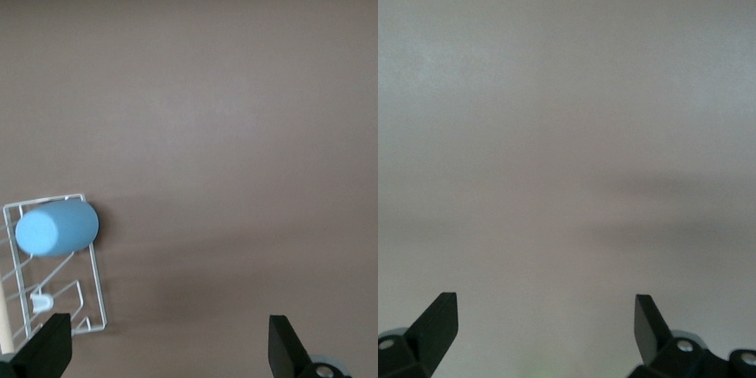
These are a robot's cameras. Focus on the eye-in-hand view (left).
What's the distance between the gripper's fingertips and the cup near (56, 228)?
~27.9 centimeters
What's the range from the camera to the rack near (94, 285)?
~55.8 centimeters
Is the rack near (94, 285) sitting left or right of the fingertips?
left
